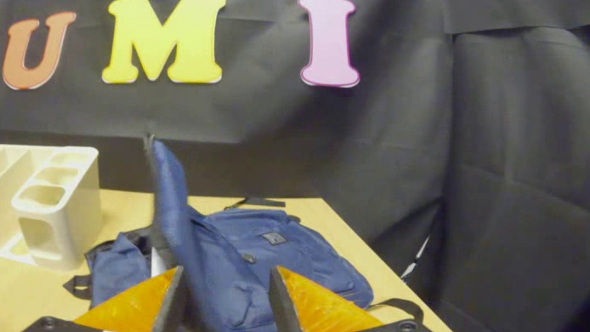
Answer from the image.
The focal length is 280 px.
Prompt: Which one is more in the foreground, the bookshelf near x=28, y=204 or point x=229, y=53? Reply in plain English.
Response: The bookshelf near x=28, y=204 and point x=229, y=53 differ in depth, and the closer of them is the bookshelf near x=28, y=204.

Prompt: Tell me the distance from the camera to point x=396, y=75. Reply in plain English.
Response: From where the picture was taken, point x=396, y=75 is about 76.2 centimeters away.

Prompt: how far is the bookshelf near x=28, y=204 from point x=130, y=105 in real life
Reply in plain English.
Response: The vector from point x=130, y=105 to the bookshelf near x=28, y=204 has a length of 47.8 centimeters.

Prompt: How far from the camera would you say point x=130, y=105 is? Reply in plain English.
Response: From the viewpoint of this photo, point x=130, y=105 is 68.1 centimeters away.

Prompt: distance between point x=432, y=202 and point x=193, y=203? Reply in plain English.
Response: The distance of point x=432, y=202 from point x=193, y=203 is about 77.1 centimeters.

Prompt: Give me the depth of point x=352, y=49. Reply in plain English.
Response: In camera coordinates, point x=352, y=49 has a depth of 71.3 centimeters.

Prompt: Taking point x=193, y=203 as the closer one, how much farther is point x=432, y=202? Reply in plain English.
Response: Depth-wise, point x=432, y=202 exceeds point x=193, y=203 by 11.7 centimeters.

